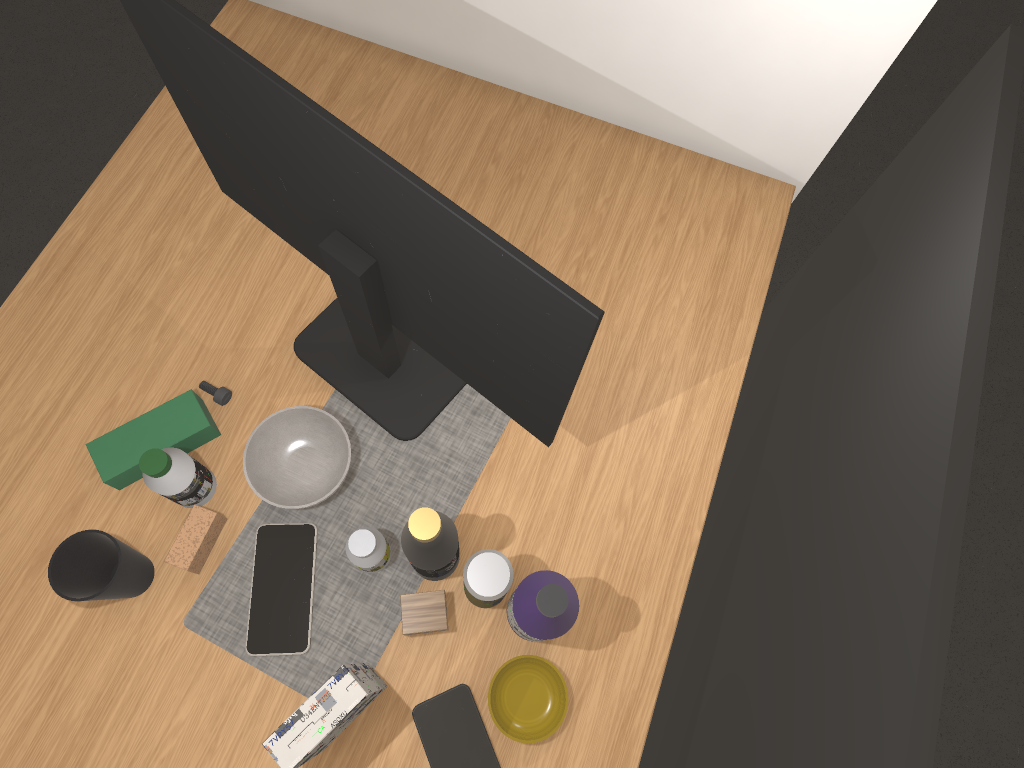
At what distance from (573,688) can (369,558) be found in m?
0.28

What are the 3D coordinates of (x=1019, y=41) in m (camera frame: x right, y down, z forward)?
(0.573, -0.387, 0.787)

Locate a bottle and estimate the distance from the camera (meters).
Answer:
(368, 550), 0.768 meters

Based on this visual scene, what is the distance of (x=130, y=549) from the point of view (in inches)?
30.64

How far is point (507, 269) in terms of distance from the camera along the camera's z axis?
51.8 cm

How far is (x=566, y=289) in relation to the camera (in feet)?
1.61

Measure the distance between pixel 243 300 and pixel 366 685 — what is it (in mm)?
556

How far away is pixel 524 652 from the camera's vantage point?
829mm

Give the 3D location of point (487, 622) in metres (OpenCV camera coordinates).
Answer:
(-0.029, 0.287, 0.839)

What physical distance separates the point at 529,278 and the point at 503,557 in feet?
1.14

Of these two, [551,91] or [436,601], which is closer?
[436,601]

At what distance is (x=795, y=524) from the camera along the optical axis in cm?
87.8

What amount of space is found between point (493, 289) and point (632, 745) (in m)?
0.57

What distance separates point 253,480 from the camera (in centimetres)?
84.4

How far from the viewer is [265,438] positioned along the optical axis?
0.87m

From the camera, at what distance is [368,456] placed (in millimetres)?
903

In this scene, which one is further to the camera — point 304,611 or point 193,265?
point 193,265

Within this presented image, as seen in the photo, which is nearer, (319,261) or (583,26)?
(319,261)

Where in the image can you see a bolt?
[217,393]
